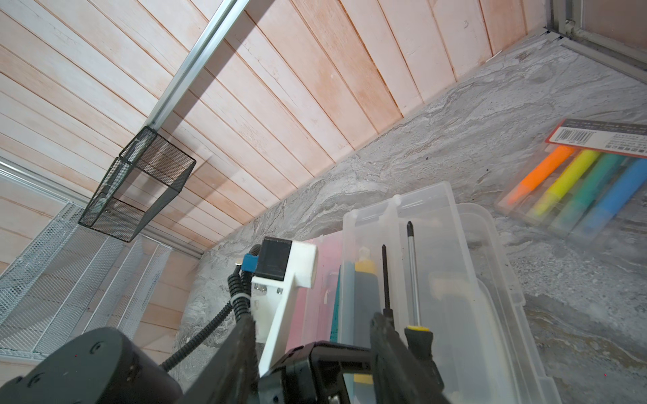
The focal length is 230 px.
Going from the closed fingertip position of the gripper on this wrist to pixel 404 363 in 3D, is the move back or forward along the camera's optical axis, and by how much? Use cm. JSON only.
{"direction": "back", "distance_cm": 2.8}

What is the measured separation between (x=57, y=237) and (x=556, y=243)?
3.424 feet

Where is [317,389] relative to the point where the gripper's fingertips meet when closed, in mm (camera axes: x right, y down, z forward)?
(7, 51, 34)

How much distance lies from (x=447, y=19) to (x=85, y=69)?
2.466 ft

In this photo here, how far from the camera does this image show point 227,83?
1.680ft

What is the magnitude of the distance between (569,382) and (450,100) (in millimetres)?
418

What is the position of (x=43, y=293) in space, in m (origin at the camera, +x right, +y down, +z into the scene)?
(-0.691, 0.236, 0.592)

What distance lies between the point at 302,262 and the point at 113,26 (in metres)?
0.59

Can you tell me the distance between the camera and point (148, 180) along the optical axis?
708 mm

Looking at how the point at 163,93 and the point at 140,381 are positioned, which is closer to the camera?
the point at 140,381

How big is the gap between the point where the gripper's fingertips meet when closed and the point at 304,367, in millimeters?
49

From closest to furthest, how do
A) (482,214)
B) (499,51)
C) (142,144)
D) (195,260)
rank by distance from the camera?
(482,214), (499,51), (142,144), (195,260)

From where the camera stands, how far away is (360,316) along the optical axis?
260 millimetres

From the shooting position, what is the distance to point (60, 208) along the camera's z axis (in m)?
0.68

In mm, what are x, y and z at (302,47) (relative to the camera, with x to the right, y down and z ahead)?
(-12, -287, 459)

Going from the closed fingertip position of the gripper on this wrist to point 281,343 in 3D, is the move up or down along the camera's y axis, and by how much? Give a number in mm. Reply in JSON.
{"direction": "down", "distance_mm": 40}

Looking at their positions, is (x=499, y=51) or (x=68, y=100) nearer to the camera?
(x=499, y=51)

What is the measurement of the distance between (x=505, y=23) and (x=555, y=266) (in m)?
0.42

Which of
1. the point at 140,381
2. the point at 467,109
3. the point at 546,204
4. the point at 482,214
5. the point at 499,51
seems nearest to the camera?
the point at 140,381

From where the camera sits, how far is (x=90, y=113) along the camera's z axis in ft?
1.85

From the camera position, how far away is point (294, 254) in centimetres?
17.6

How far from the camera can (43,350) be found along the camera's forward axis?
550 millimetres

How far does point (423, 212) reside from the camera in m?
0.24

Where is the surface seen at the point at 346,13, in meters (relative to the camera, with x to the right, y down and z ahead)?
(0.072, -0.321, 0.419)

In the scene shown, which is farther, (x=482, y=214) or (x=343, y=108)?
(x=343, y=108)

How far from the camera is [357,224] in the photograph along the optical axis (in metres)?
0.29

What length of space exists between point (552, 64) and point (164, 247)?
3.361ft
